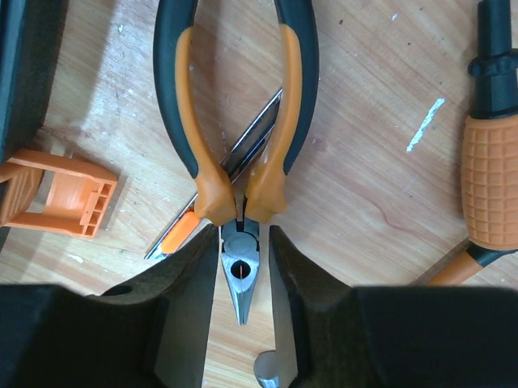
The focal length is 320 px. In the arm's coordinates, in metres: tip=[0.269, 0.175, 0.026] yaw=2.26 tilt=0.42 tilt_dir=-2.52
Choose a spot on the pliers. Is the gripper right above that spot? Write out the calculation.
Pliers: at (263, 201)
Going straight down, the gripper lands at: (243, 233)
Gap right in the picture: about 0.008 m
Gap up in the picture: about 0.023 m
Picture right, in the arm's axes = (cos(yaw), sin(yaw)) = (cos(2.26), sin(2.26)) = (-0.636, 0.772)
Picture up, in the arm's axes = (-sin(yaw), cos(yaw)) = (-0.772, -0.636)
Move = gap right * picture right + gap up * picture up = 0.008 * (-0.636, 0.772) + 0.023 * (-0.772, -0.636) = (-0.023, -0.008) m
New position = tip + move = (0.269, 0.175) + (-0.023, -0.008) = (0.246, 0.167) m
Distance to move = sqrt((-0.023)^2 + (-0.008)^2) = 0.024 m
Lined up (within 0.02 m)? 0.024 >= 0.02, so no
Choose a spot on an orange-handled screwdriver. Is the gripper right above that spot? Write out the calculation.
Orange-handled screwdriver: at (490, 143)
Going straight down, the gripper lands at: (243, 233)
Gap right in the picture: about 0.098 m
Gap up in the picture: about 0.047 m
Picture right, in the arm's axes = (cos(yaw), sin(yaw)) = (cos(2.26), sin(2.26)) = (-0.636, 0.772)
Picture up, in the arm's axes = (-sin(yaw), cos(yaw)) = (-0.772, -0.636)
Move = gap right * picture right + gap up * picture up = 0.098 * (-0.636, 0.772) + 0.047 * (-0.772, -0.636) = (-0.099, 0.046) m
New position = tip + move = (0.269, 0.175) + (-0.099, 0.046) = (0.170, 0.221) m
Distance to move = sqrt((-0.099)^2 + 0.046^2) = 0.109 m
Lined up (within 0.02 m)? 0.109 >= 0.02, so no
